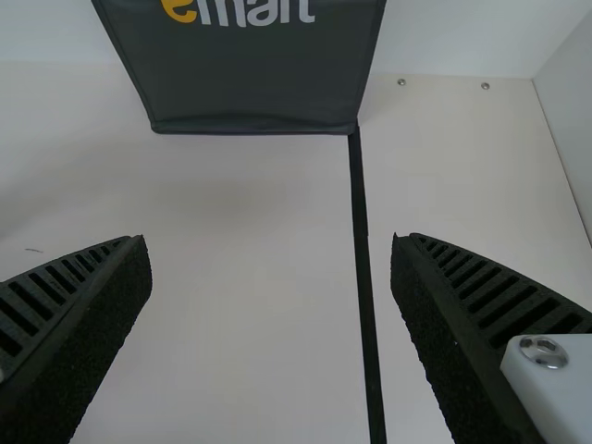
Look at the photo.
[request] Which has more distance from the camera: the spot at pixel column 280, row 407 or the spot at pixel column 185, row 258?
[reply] spot at pixel column 185, row 258
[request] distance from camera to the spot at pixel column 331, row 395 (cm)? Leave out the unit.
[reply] 39.0
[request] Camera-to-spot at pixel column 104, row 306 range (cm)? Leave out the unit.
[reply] 8.7
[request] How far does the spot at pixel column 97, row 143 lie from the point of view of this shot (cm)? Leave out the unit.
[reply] 51.3
